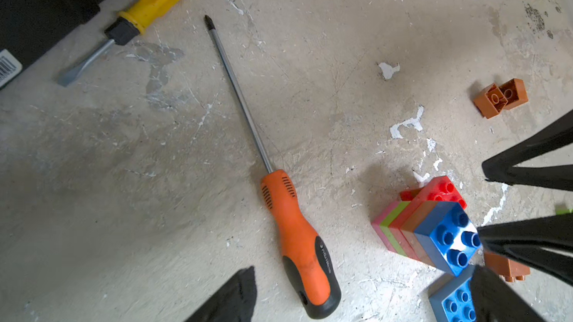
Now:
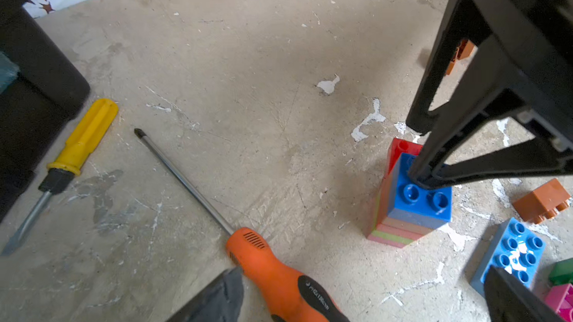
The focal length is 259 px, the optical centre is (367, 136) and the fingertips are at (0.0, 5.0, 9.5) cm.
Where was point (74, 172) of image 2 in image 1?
[140, 32]
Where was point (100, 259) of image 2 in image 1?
[145, 131]
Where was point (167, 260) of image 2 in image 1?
[203, 162]
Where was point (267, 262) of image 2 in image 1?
[294, 211]
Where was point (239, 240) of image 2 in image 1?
[277, 181]
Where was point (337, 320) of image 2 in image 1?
[334, 285]
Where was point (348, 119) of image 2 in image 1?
[393, 113]
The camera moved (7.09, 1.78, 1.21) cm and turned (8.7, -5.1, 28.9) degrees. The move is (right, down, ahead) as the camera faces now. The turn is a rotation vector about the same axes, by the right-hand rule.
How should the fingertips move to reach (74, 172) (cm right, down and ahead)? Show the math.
In image 1: (140, 32)
Lens distortion: small
Corrected for the turn = (140, 32) rotated by (-8.7, 5.1, -28.9) degrees = (170, 184)
Shift in x = 170 - 74 = 96 px
Pixels from centre = 170 - 367 = -197 px
Depth = (focal length * move right - pixels from centre * move ahead) / shift = (259 * 7.09 - (-197) * 1.21) / 96 = (1836.31 - (-238.37)) / 96 = 2074.68 / 96 = 21.6 cm
Right of the camera ≈ -24.5 cm
Down from the camera ≈ 2.8 cm
Offset = (right, down, depth) - fingertips = (-24.5, 2.8, 21.6) - (0.0, 5.0, 9.5) = (-24.5, -2.2, 12.1) cm
Between the fingers? no
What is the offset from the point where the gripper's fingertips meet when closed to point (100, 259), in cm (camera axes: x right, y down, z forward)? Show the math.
In image 1: (145, 131)
Lens distortion: small
Corrected for the turn = (145, 131) rotated by (-8.7, 5.1, -28.9) degrees = (207, 268)
Shift in x = 207 - 100 = 107 px
Pixels from centre = 207 - 367 = -160 px
Depth = (focal length * move right - pixels from centre * move ahead) / shift = (259 * 7.09 - (-160) * 1.21) / 107 = (1836.31 - (-193.6)) / 107 = 2029.91 / 107 = 19.0 cm
Right of the camera ≈ -19.6 cm
Down from the camera ≈ 8.5 cm
Offset = (right, down, depth) - fingertips = (-19.6, 8.5, 19.0) - (0.0, 5.0, 9.5) = (-19.6, 3.5, 9.5) cm
Between the fingers? no
